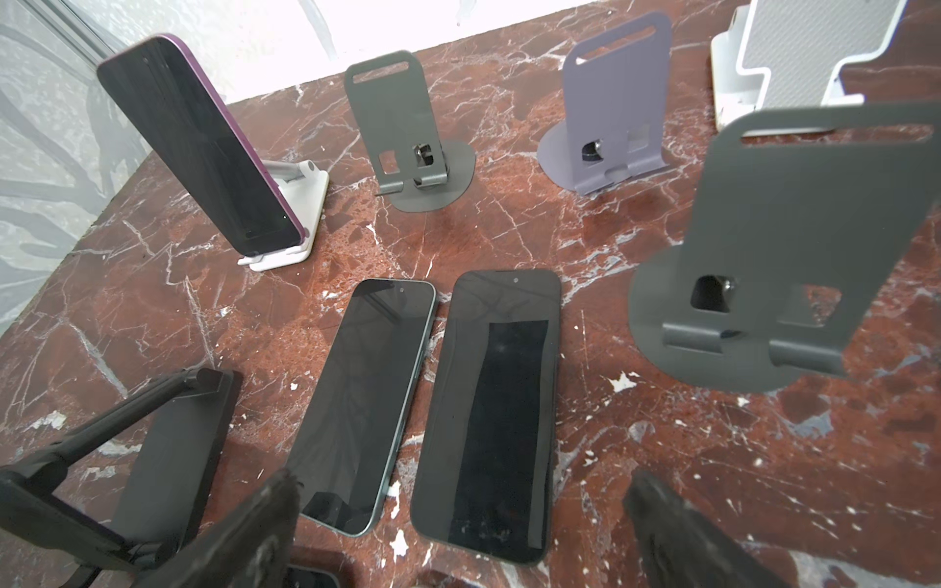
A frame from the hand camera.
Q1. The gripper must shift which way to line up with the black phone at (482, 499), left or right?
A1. right

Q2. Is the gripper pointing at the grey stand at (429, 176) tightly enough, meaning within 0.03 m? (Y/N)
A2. N

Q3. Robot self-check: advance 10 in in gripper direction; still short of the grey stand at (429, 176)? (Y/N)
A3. N

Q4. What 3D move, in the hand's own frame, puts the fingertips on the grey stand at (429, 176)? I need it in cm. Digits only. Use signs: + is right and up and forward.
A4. (-1.9, 4.9, 20.8)

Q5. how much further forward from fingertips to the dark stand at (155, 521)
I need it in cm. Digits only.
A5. 7.4

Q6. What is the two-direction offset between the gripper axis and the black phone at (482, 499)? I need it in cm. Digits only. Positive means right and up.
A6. (1.4, -7.3)

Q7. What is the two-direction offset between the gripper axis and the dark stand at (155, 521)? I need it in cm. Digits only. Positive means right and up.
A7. (-19.9, -13.7)

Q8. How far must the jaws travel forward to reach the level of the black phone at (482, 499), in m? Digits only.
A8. 0.044

